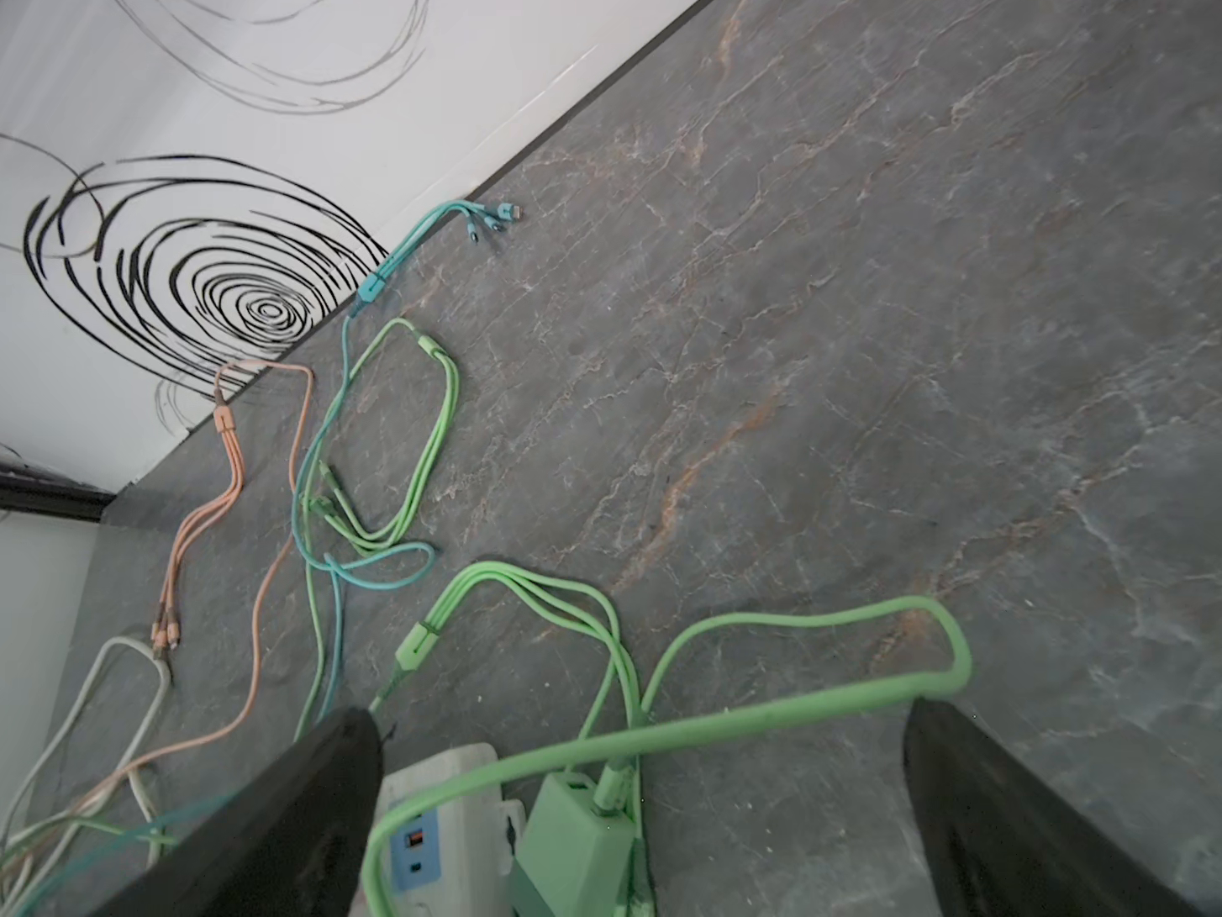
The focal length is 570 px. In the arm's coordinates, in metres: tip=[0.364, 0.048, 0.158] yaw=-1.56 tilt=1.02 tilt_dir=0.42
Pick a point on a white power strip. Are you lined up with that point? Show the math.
White power strip: at (447, 859)
Spot straight below the gripper: (852, 704)
Offset right in the picture ≈ -0.181 m
Offset up in the picture ≈ -0.060 m
Picture right, in the arm's axes = (cos(yaw), sin(yaw)) = (cos(-1.56), sin(-1.56)) = (0.011, -1.000)
Picture up, in the arm's axes = (-sin(yaw), cos(yaw)) = (1.000, 0.011)
Move = offset right * picture right + offset up * picture up = -0.181 * (0.011, -1.000) + (-0.060) * (1.000, 0.011) = (-0.062, 0.180) m
Goal = tip + move = (0.364, 0.048) + (-0.062, 0.180) = (0.302, 0.228) m
Distance to move = sqrt((-0.062)^2 + 0.180^2) = 0.190 m
Lined up (within 0.02 m)? 0.190 >= 0.02, so no
